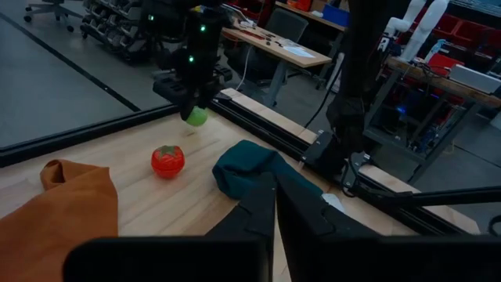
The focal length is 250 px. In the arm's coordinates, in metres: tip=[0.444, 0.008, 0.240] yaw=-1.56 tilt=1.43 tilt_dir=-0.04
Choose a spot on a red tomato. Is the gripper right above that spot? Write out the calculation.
Red tomato: at (167, 157)
Spot straight below the gripper: below the picture
Offset right in the picture ≈ -0.086 m
Offset up in the picture ≈ 0.261 m
Picture right, in the arm's axes = (cos(yaw), sin(yaw)) = (cos(-1.56), sin(-1.56)) = (0.011, -1.000)
Picture up, in the arm's axes = (-sin(yaw), cos(yaw)) = (1.000, 0.011)
Move = offset right × picture right + offset up × picture up = -0.086 × (0.011, -1.000) + 0.261 × (1.000, 0.011) = (0.260, 0.089) m
Target = tip + move = (0.444, 0.008) + (0.260, 0.089) = (0.704, 0.097) m
Length of the move = √(0.260² + 0.089²) = 0.275 m
Lined up (within 0.02 m)? 0.275 ≥ 0.02, so no
